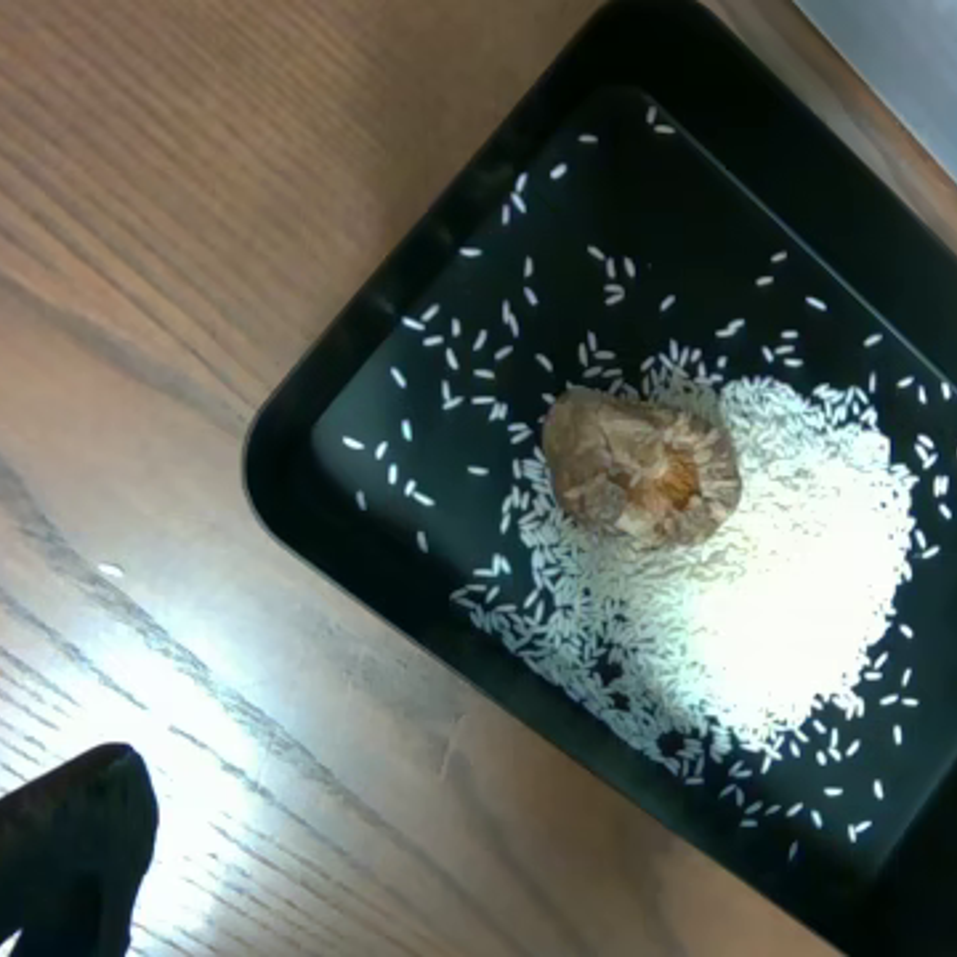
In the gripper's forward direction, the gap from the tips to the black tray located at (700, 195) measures 224 millimetres.
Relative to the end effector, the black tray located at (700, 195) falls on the right.
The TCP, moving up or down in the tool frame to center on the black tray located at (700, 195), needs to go 31 millimetres up.
